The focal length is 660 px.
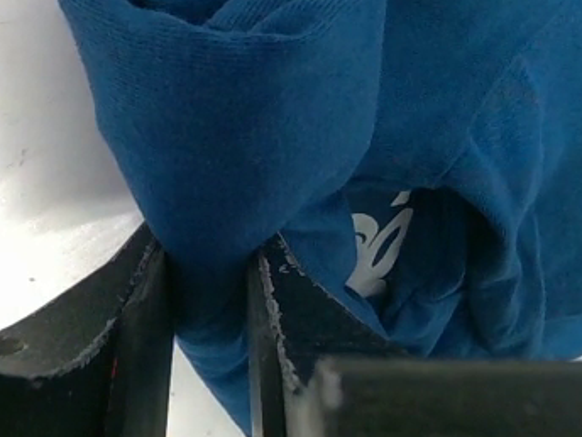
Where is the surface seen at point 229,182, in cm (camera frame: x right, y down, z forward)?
(-1.1, -0.7, 11.9)

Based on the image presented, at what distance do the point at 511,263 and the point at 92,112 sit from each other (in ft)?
0.451

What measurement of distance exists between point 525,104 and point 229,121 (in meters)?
0.101

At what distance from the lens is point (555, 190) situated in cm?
21.8

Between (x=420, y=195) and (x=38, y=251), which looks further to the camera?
(x=420, y=195)

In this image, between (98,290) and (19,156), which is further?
(19,156)

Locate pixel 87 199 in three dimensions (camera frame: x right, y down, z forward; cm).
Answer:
(-4.6, -0.4, 14.8)

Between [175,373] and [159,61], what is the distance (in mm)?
118

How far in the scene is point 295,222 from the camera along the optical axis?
15.7cm

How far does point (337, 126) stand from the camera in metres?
0.130

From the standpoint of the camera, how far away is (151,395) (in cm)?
9.6

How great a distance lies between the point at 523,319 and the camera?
0.775 ft

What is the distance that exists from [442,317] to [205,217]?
11.9 centimetres

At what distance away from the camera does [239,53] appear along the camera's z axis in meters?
0.106

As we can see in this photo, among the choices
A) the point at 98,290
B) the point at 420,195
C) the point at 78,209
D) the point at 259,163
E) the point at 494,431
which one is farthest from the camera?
the point at 420,195

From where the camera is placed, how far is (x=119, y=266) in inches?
4.19

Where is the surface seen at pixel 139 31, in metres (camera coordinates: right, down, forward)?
(-0.025, -0.031, 0.105)

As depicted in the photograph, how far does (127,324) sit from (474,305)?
161 mm

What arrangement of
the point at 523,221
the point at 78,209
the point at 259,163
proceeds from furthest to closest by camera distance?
the point at 523,221, the point at 78,209, the point at 259,163

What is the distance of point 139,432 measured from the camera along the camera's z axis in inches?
3.37

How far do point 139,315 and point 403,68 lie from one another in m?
0.095

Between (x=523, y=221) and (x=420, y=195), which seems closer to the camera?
(x=420, y=195)

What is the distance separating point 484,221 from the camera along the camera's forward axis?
199 mm
